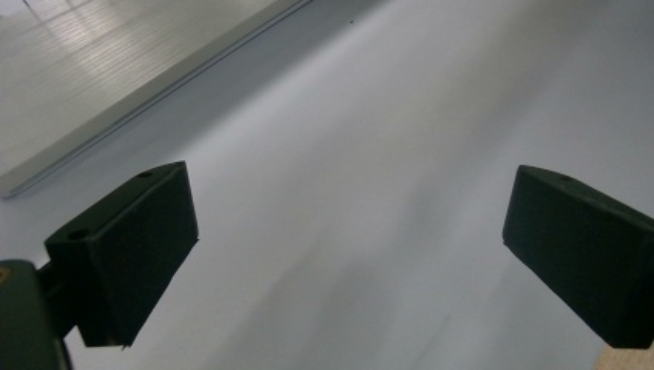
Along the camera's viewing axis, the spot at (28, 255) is 0.152 metres out.
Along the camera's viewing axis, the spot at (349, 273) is 0.137 metres out.
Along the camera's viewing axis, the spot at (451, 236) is 0.142 metres out.
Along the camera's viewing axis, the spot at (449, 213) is 0.148 metres out.
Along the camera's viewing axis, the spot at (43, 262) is 0.148 metres out.
